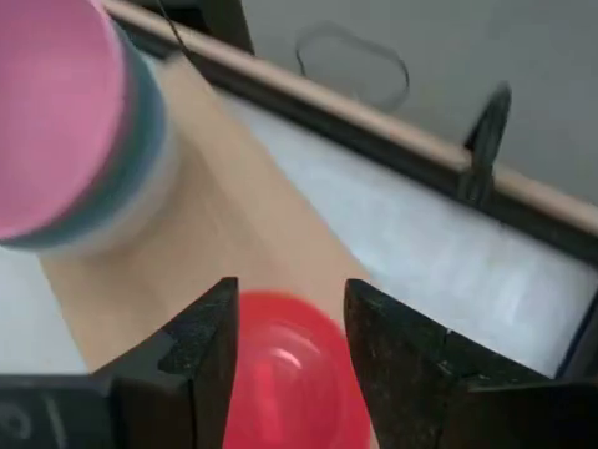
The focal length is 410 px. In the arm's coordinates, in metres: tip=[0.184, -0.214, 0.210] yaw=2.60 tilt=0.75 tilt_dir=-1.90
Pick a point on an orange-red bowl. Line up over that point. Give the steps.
Orange-red bowl: at (287, 373)
Where the gripper would land: (320, 346)
Offset right in the picture ≈ -0.023 m
Offset up in the picture ≈ -0.016 m
Picture right, in the arm's axes = (cos(yaw), sin(yaw)) = (cos(2.60), sin(2.60)) = (-0.857, 0.516)
Picture up, in the arm's axes = (-sin(yaw), cos(yaw)) = (-0.516, -0.857)
Move = offset right × picture right + offset up × picture up = -0.023 × (-0.857, 0.516) + (-0.016) × (-0.516, -0.857) = (0.028, 0.002) m
Goal = tip + move = (0.184, -0.214) + (0.028, 0.002) = (0.212, -0.212) m
Length of the move = √(0.028² + 0.002²) = 0.028 m
Lined up before moving (within 0.02 m)? 0.028 ≥ 0.02, so no
